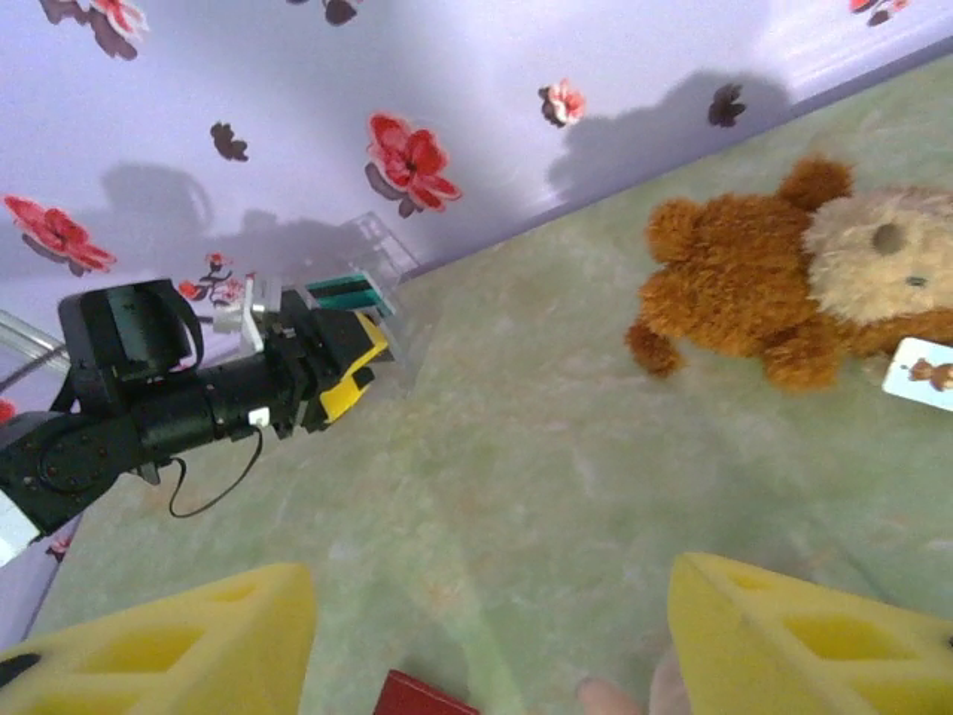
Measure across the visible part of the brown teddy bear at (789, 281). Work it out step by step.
Real size ≈ 13.7 cm
Edges: (789, 175), (789, 391)
Size in pixels = 391 − 175 = 216 px
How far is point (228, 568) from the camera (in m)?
0.56
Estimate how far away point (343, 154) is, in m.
0.56
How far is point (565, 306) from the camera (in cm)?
51.7
